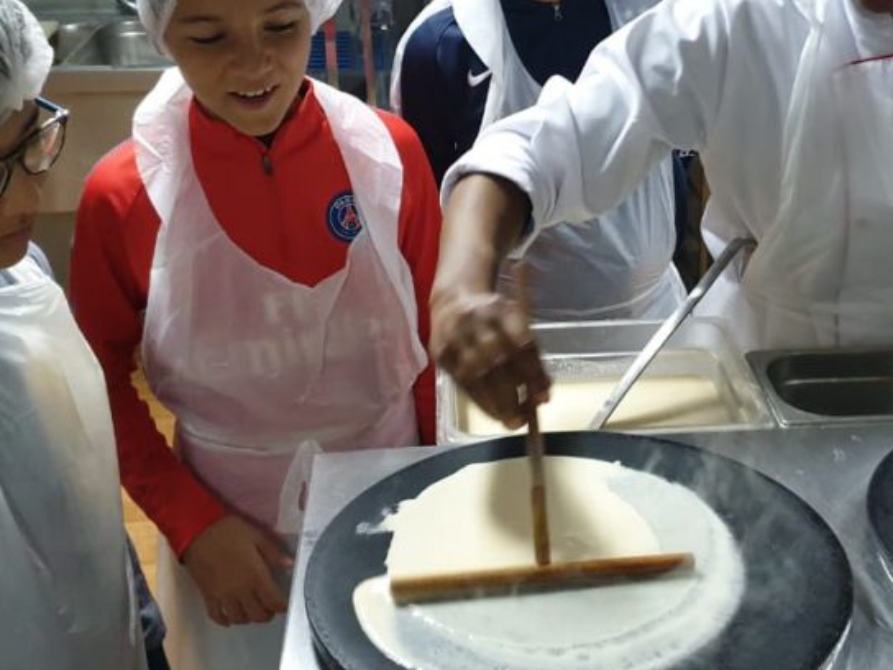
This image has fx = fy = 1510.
- Distance of the metal ladle seen at <667, 332> relative to the boy in red jacket seen at <248, 278> (m)? Roughly is fine.
- Roughly 0.4m.
- Can you tell how far the woman in white chef coat seen at <842, 117> is from the camera (m)? Roughly is fine.
- Roughly 1.4m.
- Which is the more faraway one, the boy in red jacket or the metal ladle?
- The boy in red jacket.
